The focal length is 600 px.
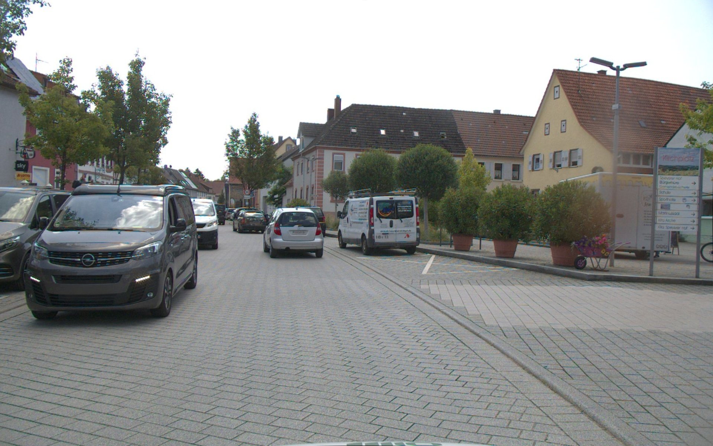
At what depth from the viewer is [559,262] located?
15.5 m

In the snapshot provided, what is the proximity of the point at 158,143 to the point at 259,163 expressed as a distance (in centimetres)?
3370

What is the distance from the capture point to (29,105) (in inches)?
612

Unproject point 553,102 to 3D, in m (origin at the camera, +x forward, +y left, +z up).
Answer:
(49.14, -15.66, 9.14)

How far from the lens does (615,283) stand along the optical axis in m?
13.2

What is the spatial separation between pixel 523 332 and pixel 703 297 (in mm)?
5544

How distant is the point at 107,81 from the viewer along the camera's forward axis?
22.0 meters

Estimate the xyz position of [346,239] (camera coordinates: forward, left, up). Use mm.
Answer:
(23184, 605, -727)

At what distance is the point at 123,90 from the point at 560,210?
16.3 m

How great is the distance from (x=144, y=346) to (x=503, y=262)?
11.7 metres

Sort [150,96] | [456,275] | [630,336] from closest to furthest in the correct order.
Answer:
[630,336]
[456,275]
[150,96]

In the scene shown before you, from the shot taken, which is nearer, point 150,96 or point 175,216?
point 175,216

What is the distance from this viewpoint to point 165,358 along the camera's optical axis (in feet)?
21.7

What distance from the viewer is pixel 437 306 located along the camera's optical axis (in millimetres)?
10117

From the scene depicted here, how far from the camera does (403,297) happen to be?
449 inches

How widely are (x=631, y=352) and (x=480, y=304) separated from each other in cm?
347

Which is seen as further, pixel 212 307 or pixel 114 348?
pixel 212 307

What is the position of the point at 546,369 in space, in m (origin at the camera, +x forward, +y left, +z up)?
(5.97, -1.83, -1.43)

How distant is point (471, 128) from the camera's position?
62.1 metres

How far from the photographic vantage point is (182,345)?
7.16m

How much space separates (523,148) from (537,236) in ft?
127

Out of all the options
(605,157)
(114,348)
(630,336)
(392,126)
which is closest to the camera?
(114,348)

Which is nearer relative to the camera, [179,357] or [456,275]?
[179,357]
